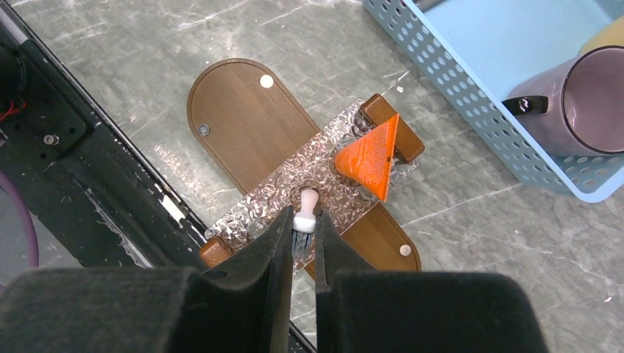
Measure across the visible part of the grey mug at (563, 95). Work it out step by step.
Physical size ≈ 7.9 cm
Edge pixels: (563, 63), (563, 155)
Size in the image = 155 - 63 = 92 px
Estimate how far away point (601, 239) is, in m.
0.351
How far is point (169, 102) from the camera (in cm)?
34.1
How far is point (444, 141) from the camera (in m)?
0.346
